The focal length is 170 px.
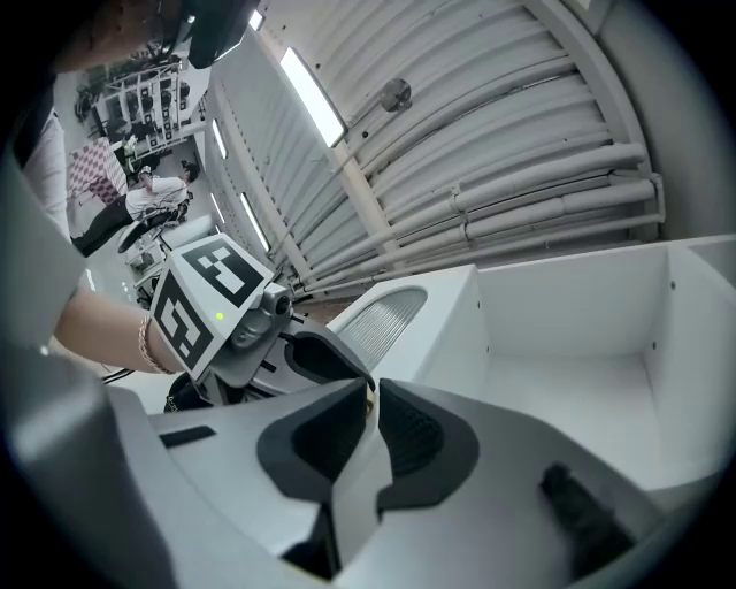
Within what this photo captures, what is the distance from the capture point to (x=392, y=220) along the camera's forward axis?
5.068 ft

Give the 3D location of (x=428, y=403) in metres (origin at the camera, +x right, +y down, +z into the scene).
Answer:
(0.026, 0.050, 0.069)

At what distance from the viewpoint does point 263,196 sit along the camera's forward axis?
2.627 meters

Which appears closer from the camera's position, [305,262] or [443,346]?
[443,346]

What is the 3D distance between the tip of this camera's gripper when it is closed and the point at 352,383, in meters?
0.009

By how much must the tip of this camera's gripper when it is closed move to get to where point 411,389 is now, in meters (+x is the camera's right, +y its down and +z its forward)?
(0.029, 0.000, -0.019)

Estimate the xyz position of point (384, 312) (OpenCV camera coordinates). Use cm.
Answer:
(2.8, 3.8, 34.1)

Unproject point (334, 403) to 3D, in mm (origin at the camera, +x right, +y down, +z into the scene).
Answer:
(-17, 52, 72)

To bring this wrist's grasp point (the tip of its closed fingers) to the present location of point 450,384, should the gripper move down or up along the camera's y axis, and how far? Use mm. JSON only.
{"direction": "down", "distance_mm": 72}

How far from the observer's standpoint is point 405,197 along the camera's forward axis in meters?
1.333

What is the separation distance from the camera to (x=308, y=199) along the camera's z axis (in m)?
2.109

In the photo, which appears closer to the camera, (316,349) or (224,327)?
(224,327)

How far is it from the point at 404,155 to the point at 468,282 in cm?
135.9

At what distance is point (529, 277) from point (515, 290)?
0.037 m

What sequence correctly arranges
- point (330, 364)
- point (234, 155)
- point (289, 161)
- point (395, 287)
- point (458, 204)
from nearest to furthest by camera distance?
point (330, 364)
point (395, 287)
point (458, 204)
point (289, 161)
point (234, 155)

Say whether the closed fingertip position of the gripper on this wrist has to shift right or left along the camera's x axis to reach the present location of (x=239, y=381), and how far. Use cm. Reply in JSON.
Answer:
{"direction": "left", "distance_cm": 7.6}

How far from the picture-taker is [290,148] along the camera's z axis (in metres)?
1.773

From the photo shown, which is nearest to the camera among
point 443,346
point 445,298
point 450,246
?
point 443,346

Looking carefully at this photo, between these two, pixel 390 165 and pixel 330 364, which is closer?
pixel 330 364

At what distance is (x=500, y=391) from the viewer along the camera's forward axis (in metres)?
0.288

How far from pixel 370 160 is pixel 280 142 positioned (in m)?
1.655

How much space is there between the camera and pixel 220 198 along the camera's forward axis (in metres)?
3.897

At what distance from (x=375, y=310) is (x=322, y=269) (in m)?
1.713

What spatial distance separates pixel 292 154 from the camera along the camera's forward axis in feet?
5.935

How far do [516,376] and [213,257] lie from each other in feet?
1.707

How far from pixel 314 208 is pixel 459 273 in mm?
2325

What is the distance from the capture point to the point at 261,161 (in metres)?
2.291
